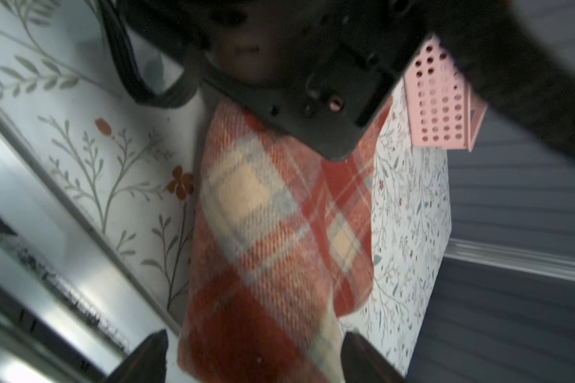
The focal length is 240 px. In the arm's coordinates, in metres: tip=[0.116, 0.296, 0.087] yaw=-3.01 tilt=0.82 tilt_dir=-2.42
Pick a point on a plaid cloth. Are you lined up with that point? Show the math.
Plaid cloth: at (281, 270)
Spot straight below the gripper: (232, 320)
Gap right in the picture ≈ 0.019 m
Gap up in the picture ≈ 0.022 m
Picture right, in the arm's axes = (cos(yaw), sin(yaw)) = (cos(-3.01), sin(-3.01)) = (-0.991, -0.131)
Picture up, in the arm's axes = (-sin(yaw), cos(yaw)) = (0.131, -0.991)
Move = gap right × picture right + gap up × picture up = 0.019 × (-0.991, -0.131) + 0.022 × (0.131, -0.991) = (-0.016, -0.024) m
New position = tip + move = (0.116, 0.296) + (-0.016, -0.024) = (0.100, 0.272) m
Length of the move = √((-0.016)² + (-0.024)²) = 0.029 m
Lined up (within 0.02 m)? 0.029 ≥ 0.02, so no
